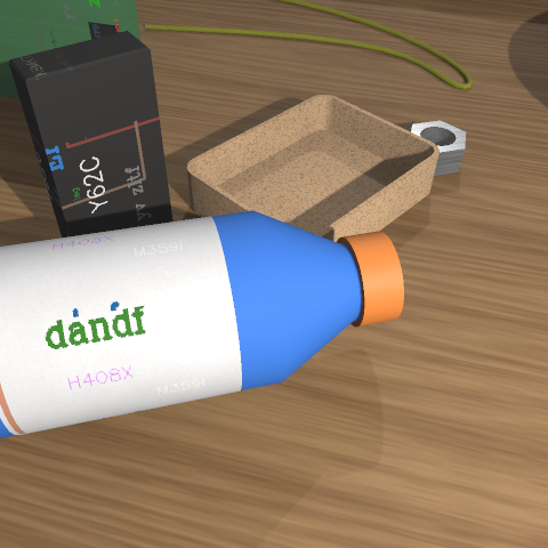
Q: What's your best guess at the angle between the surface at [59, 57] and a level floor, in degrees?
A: 0°
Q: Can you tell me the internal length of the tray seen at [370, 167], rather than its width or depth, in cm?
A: 8.8 centimeters
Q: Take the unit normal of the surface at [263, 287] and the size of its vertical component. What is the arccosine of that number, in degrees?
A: 38°
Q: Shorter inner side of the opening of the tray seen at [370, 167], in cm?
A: 6.8 centimeters
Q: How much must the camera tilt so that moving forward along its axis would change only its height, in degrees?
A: 45°
